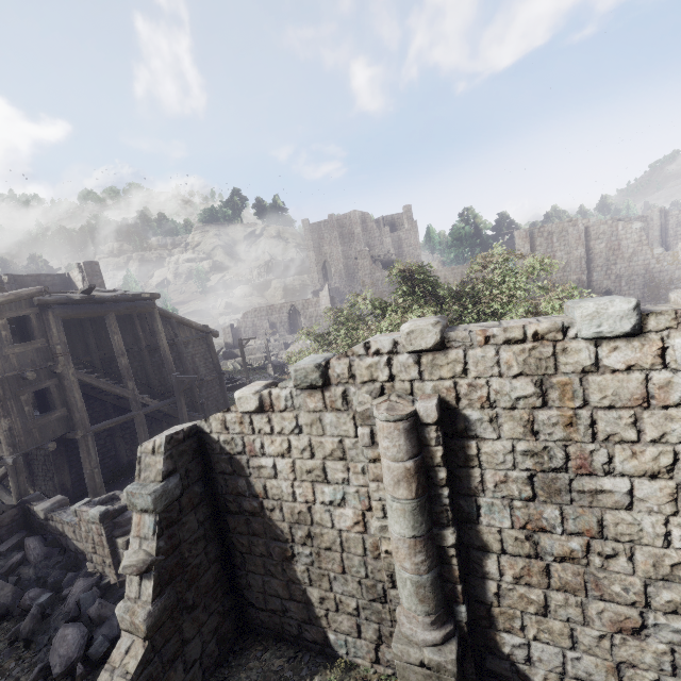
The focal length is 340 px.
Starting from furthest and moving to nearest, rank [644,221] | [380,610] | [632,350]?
[644,221] → [380,610] → [632,350]

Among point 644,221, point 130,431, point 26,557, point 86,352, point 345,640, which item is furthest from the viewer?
point 644,221

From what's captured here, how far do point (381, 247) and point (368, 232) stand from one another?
3570 mm

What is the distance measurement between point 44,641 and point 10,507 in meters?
5.12

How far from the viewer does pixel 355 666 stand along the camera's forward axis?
6.93m

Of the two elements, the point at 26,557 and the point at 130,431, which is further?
the point at 130,431

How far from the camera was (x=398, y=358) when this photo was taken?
543 cm

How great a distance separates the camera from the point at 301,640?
745 centimetres

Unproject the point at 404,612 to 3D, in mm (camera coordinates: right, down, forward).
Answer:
(1063, 4491, 5625)

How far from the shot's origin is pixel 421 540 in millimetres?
5227

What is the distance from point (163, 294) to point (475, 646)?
8679 centimetres

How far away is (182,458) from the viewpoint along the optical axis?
711 cm

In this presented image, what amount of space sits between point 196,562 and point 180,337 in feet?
52.2

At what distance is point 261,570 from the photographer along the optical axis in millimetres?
7566

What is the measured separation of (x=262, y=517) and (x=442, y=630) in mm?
3857

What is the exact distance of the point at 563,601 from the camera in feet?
16.6

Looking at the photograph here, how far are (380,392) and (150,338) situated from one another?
18.1 m

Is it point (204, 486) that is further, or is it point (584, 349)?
point (204, 486)

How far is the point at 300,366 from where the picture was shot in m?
6.11

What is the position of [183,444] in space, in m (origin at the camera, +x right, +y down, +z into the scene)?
(-3.30, 2.18, 7.17)

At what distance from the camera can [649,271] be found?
113ft

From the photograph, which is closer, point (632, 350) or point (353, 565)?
point (632, 350)

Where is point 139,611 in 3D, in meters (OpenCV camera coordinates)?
(-3.62, 4.89, 6.14)
